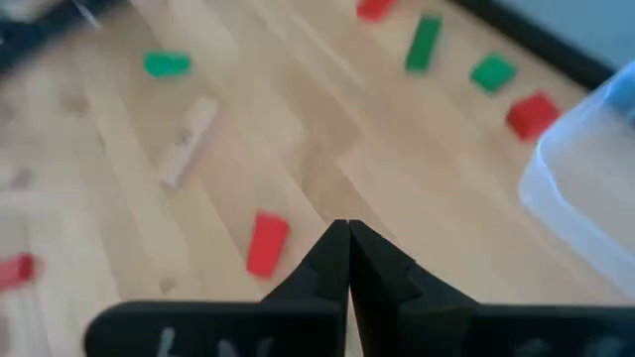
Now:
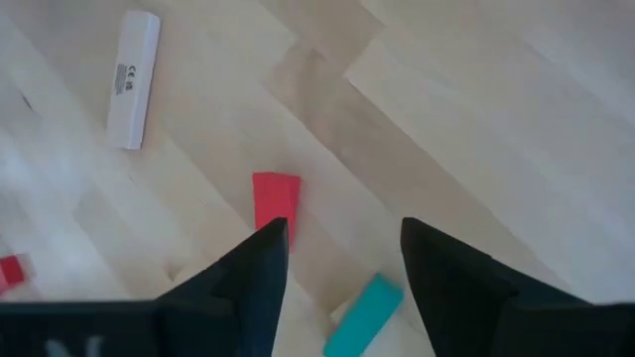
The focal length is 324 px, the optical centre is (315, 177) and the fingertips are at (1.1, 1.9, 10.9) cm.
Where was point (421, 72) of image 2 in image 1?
[386, 168]
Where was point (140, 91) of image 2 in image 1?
[192, 147]
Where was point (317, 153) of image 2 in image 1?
[305, 210]
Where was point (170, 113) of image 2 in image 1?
[208, 166]
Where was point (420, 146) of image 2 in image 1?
[378, 215]
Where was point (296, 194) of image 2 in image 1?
[284, 236]
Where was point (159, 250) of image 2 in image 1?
[161, 265]
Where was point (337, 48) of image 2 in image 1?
[333, 142]
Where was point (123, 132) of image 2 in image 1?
[172, 169]
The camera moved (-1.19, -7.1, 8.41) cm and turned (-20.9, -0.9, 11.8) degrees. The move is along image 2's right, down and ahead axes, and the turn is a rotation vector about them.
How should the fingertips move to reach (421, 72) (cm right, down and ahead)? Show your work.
In image 1: (386, 168)
Lens distortion: small
With the camera's turn undone = (386, 168) rotated by (20.9, 0.9, -11.8) degrees = (381, 26)
Shift in y = 26 - 72 = -46 px
Pixels from centre = 26 - 177 = -151 px
Depth = (focal length · move down - pixels from centre · move ahead) / shift = (324 · (-7.1) - (-151) · 8.41) / (-46) = (-2300.4 - (-1269.91)) / (-46) = -1030.49 / (-46) = 22.4 cm
Right of the camera = (x - centre x) · depth / focal length = (421 - 315) · 22.4 / 324 = 7.3 cm
Down from the camera = (y - centre y) · depth / focal length = (72 - 177) · 22.4 / 324 = -7.3 cm
Offset = (right, down, depth) - fingertips = (7.3, -7.3, 22.4) - (1.1, 1.9, 10.9) = (6.2, -9.2, 11.5) cm
Would closing now pinch that exact spot? no
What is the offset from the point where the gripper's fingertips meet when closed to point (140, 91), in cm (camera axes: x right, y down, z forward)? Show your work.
In image 1: (192, 147)
Lens distortion: small
With the camera's turn undone = (192, 147) rotated by (20.9, 0.9, -11.8) degrees = (170, 48)
Shift in y = 48 - 91 = -43 px
Pixels from centre = 48 - 177 = -129 px
Depth = (focal length · move down - pixels from centre · move ahead) / shift = (324 · (-7.1) - (-129) · 8.41) / (-43) = (-2300.4 - (-1084.89)) / (-43) = -1215.51 / (-43) = 28.3 cm
Right of the camera ≈ -15.4 cm
Down from the camera ≈ -7.6 cm
Offset = (right, down, depth) - fingertips = (-15.4, -7.6, 28.3) - (1.1, 1.9, 10.9) = (-16.5, -9.5, 17.4) cm
Would closing now pinch that exact spot? no
